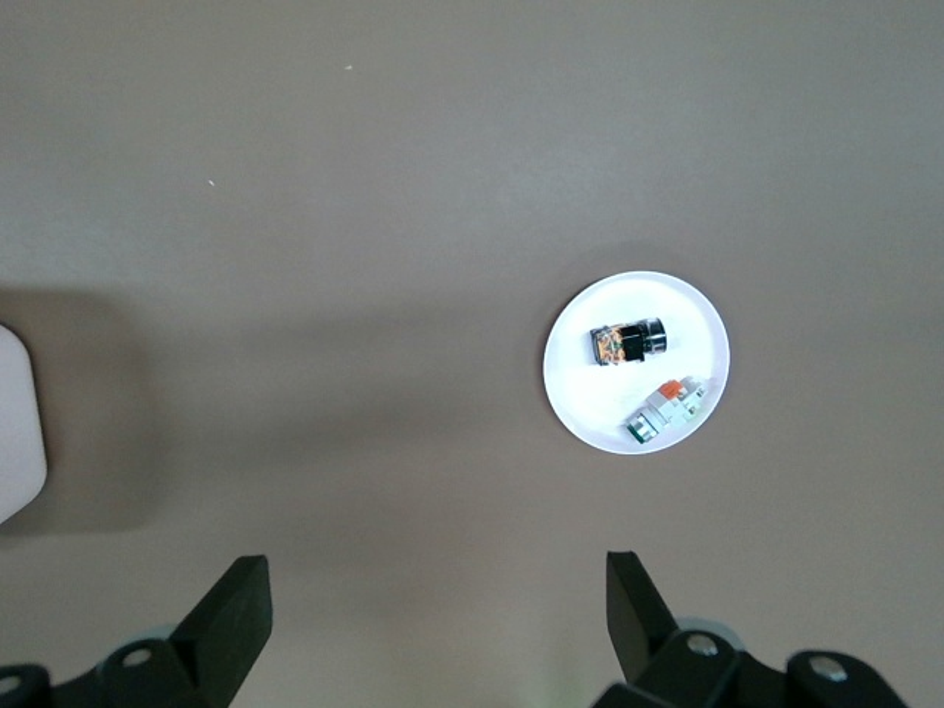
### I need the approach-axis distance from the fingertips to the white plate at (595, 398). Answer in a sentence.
The approach-axis offset between the TCP and the white plate at (595, 398) is 41.2 cm.

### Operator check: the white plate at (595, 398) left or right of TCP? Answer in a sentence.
In the photo, the white plate at (595, 398) is found to the right of the gripper.

